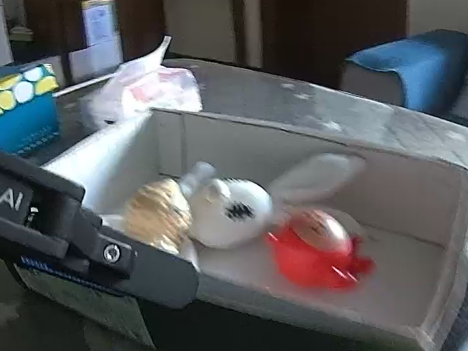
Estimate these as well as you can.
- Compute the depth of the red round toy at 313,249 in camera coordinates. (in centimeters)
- 28.8 centimeters
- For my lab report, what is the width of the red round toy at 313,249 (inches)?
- 2.3 inches
